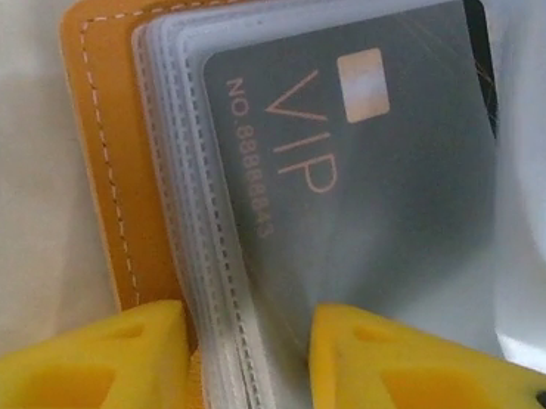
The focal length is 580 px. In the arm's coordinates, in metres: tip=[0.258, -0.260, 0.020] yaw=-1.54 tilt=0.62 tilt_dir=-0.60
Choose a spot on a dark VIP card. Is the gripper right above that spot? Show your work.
Dark VIP card: pixel (351, 129)
Spot straight below the gripper: (247, 332)
Offset right in the picture ≈ 0.016 m
Offset up in the picture ≈ 0.033 m
Picture right, in the arm's axes = (cos(yaw), sin(yaw)) = (cos(-1.54), sin(-1.54)) = (0.031, -1.000)
Picture up, in the arm's axes = (-sin(yaw), cos(yaw)) = (1.000, 0.031)
Move = offset right × picture right + offset up × picture up = 0.016 × (0.031, -1.000) + 0.033 × (1.000, 0.031) = (0.033, -0.015) m
Goal = tip + move = (0.258, -0.260) + (0.033, -0.015) = (0.291, -0.275) m
Distance to move = √(0.033² + (-0.015)²) = 0.036 m
Lined up (within 0.02 m)? 0.036 ≥ 0.02, so no
